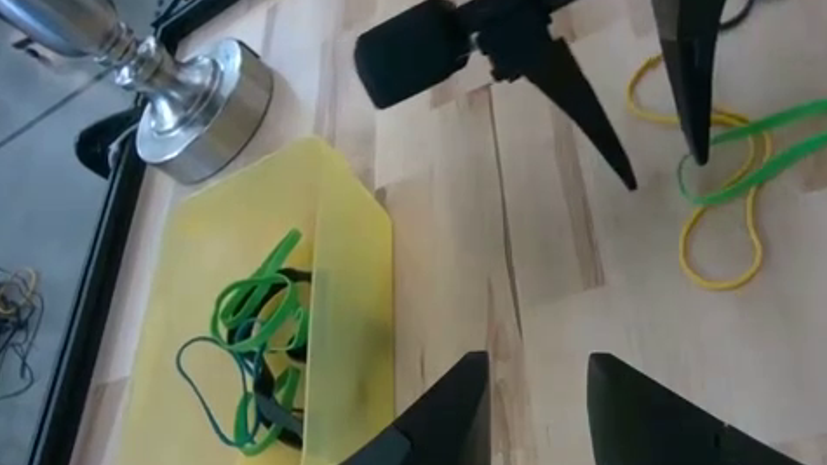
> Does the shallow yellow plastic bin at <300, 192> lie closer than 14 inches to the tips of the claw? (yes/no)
yes
